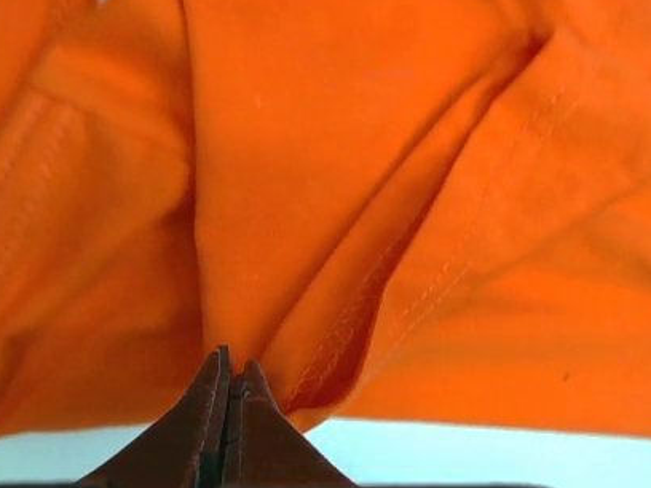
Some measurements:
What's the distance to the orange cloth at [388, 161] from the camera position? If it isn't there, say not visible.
184 mm.
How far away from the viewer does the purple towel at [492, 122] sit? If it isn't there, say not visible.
not visible
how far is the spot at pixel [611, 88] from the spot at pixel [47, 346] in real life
173 mm.
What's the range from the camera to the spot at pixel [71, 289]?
153 mm.
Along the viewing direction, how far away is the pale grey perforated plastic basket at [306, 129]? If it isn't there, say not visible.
not visible
